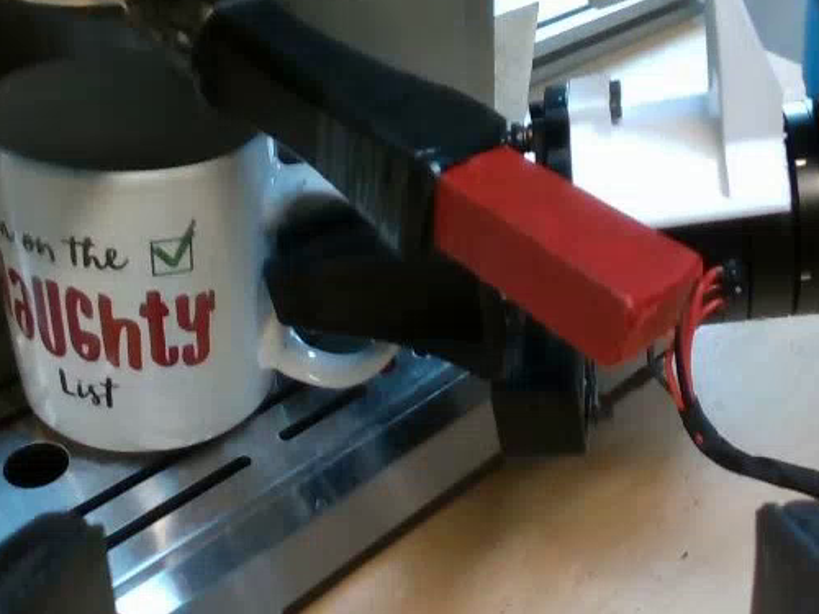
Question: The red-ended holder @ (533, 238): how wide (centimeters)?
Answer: 2.4 centimeters.

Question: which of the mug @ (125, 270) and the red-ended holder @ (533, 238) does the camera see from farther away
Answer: The mug.

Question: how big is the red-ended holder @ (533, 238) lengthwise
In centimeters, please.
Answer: 4.9 centimeters.

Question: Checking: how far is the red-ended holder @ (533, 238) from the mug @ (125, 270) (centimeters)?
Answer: 13.6 centimeters.

